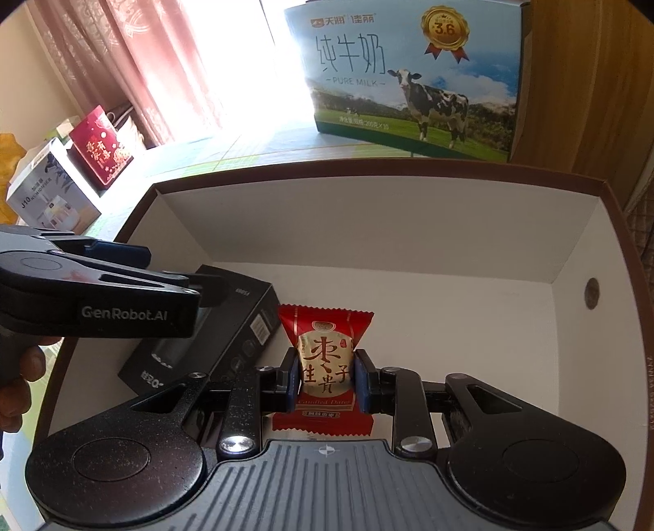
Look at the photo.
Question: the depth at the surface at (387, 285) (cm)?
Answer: roughly 25.3 cm

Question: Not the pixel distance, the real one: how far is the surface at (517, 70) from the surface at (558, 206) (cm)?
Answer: roughly 14.6 cm

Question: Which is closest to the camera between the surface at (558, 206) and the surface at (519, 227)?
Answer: the surface at (558, 206)

